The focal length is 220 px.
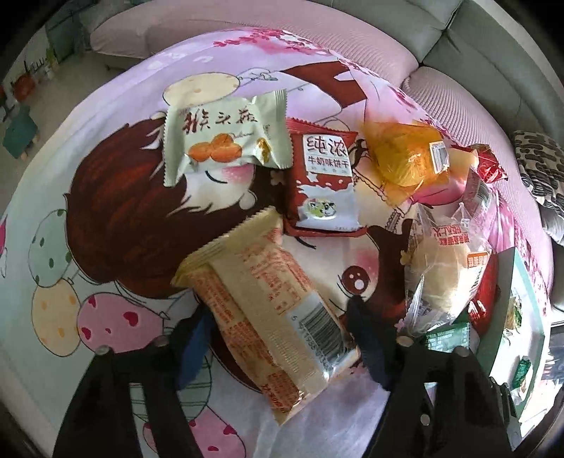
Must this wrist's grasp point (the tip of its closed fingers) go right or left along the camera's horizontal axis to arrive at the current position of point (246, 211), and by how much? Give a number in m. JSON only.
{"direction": "left", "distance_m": 0.021}

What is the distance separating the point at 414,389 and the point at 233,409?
0.098 m

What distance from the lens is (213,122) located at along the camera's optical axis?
0.116 m

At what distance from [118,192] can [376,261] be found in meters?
0.181

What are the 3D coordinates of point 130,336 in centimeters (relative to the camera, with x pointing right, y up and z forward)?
(-8.8, -5.5, 9.5)

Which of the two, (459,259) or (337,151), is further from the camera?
(337,151)

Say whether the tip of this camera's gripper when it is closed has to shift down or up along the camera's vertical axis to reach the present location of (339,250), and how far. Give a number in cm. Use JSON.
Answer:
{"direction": "up", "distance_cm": 3.0}

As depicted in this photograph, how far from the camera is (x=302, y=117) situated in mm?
152

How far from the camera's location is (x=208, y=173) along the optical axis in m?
0.130

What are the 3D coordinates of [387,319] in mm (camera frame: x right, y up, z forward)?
(72, -52, 126)

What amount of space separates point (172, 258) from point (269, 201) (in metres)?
0.069

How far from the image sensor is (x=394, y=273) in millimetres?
136

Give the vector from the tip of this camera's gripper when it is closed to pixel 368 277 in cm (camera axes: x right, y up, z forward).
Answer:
(5.7, 1.2, 0.2)

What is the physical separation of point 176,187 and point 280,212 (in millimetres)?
70

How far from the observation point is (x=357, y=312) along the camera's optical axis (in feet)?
0.308

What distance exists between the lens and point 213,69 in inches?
6.16

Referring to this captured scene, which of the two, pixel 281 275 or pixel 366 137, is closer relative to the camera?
pixel 281 275

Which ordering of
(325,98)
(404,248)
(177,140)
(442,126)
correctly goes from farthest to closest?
1. (442,126)
2. (325,98)
3. (404,248)
4. (177,140)

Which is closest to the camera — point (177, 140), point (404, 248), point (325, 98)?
point (177, 140)

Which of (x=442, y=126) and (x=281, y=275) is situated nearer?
(x=281, y=275)

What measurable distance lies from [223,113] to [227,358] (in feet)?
0.486

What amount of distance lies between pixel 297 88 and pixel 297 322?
7.48 inches

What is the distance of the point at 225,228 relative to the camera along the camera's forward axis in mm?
125

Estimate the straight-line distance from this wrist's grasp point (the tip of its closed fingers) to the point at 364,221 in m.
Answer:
0.078

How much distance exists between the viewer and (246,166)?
136mm

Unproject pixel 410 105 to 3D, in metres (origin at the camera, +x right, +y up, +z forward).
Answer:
(0.178, 0.189, 0.215)

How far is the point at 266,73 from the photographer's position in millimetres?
165
